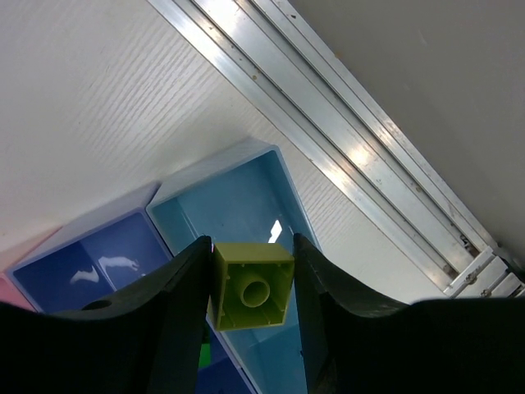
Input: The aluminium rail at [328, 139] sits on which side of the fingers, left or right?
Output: Right
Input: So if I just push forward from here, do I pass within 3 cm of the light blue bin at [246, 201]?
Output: No
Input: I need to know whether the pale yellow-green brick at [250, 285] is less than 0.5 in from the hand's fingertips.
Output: No
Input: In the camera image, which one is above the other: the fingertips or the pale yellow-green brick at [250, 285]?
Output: The fingertips
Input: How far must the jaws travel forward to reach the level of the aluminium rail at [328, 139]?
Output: 12.2 cm
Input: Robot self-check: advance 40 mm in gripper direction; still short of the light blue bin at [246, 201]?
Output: Yes
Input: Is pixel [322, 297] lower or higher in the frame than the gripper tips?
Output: Lower
